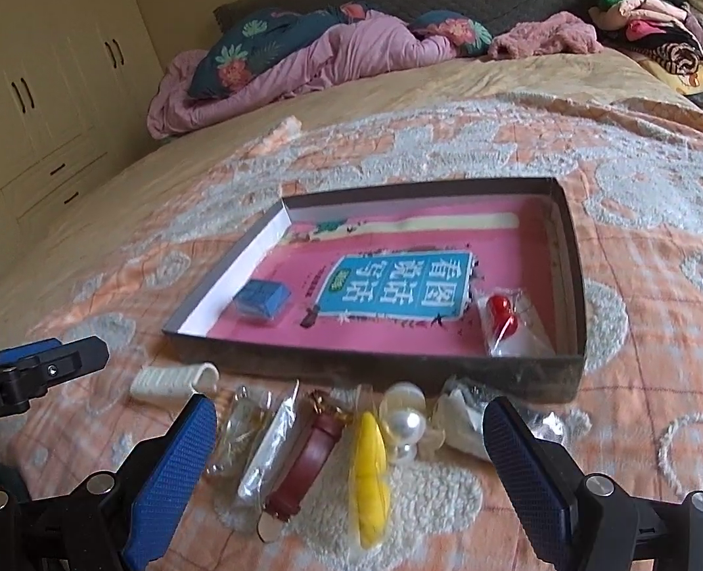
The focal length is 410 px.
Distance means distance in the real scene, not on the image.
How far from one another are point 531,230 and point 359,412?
23.2cm

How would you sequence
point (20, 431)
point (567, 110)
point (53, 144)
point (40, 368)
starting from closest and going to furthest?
point (40, 368)
point (20, 431)
point (567, 110)
point (53, 144)

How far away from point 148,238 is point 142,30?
8.894 feet

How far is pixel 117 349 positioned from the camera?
0.363 meters

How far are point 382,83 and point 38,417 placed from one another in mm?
1275

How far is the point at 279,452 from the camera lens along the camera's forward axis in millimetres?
201

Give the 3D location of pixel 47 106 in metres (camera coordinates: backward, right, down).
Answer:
(-1.696, -1.778, -1.067)

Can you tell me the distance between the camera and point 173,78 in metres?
1.575

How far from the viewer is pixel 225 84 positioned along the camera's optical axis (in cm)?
141.4

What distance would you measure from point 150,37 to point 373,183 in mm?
2926

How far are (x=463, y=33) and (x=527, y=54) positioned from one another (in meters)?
0.275

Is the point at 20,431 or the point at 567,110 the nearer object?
the point at 20,431

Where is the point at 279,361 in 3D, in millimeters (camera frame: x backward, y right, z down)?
(-262, -48, 50)

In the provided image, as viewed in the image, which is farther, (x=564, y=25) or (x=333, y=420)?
(x=564, y=25)

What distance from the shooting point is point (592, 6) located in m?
1.306

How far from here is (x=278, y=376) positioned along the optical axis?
27.6cm

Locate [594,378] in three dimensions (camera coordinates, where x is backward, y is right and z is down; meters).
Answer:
(-0.206, 0.145, 0.054)

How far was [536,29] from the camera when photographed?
1137mm

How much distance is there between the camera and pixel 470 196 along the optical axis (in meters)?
0.381

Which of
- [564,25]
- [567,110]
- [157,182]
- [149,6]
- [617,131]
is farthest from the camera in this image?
[149,6]

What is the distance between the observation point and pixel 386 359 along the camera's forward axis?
22.3 centimetres

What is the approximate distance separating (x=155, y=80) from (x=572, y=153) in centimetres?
295.9
